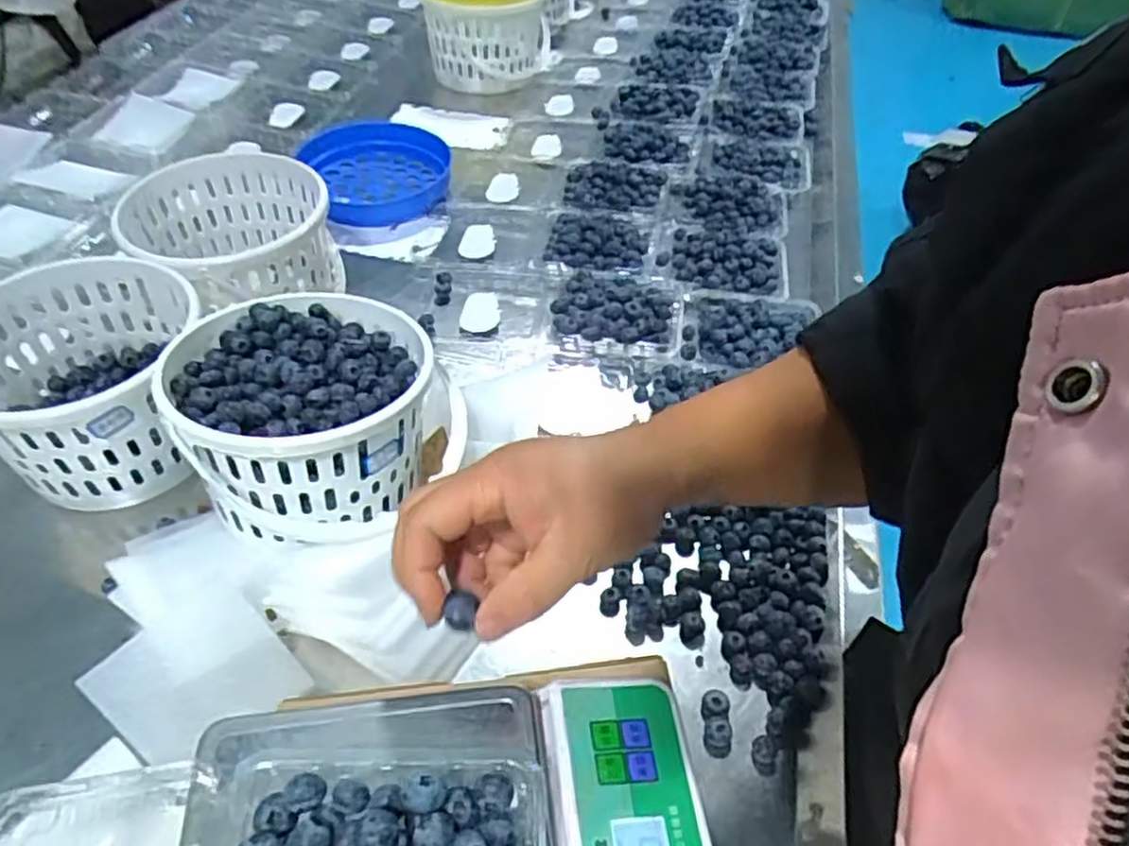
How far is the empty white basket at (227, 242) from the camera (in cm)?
70.4
